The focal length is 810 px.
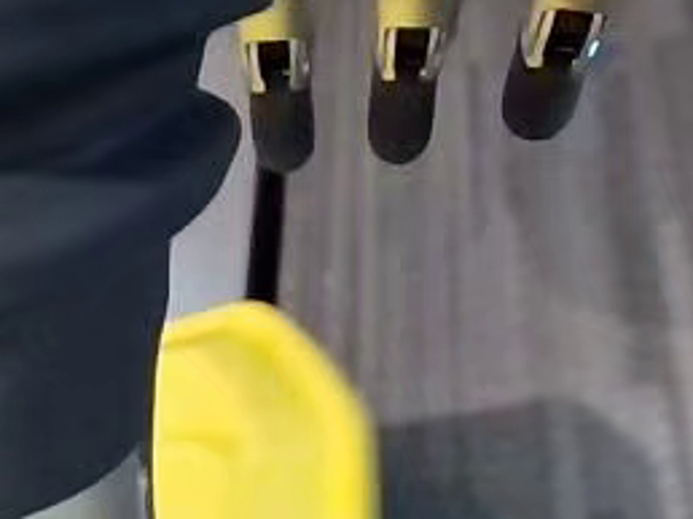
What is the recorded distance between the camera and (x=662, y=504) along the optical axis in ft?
1.830

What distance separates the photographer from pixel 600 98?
2.424 ft

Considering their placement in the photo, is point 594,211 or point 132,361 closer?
point 132,361

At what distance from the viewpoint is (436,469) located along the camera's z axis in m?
0.654

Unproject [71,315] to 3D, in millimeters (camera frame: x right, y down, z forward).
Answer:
(-18, 4, 52)

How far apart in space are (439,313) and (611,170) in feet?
0.611

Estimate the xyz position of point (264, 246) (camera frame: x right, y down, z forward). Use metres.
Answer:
(-0.088, -0.015, 0.871)

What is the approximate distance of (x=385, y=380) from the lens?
0.717 m

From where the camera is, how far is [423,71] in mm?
165

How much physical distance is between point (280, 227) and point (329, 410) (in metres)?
0.624

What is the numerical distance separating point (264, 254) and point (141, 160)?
81.7cm

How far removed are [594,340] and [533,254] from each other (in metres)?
0.098

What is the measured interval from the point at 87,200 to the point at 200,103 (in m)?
0.013

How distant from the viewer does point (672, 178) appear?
0.668 metres

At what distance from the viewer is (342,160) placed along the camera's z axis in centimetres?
86.7

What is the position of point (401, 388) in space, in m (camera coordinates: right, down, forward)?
(0.049, 0.112, 0.706)

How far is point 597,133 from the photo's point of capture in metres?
0.724

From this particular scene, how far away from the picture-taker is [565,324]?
0.656m

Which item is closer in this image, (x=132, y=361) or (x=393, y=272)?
(x=132, y=361)

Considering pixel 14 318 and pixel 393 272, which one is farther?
pixel 393 272

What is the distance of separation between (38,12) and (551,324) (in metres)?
0.648
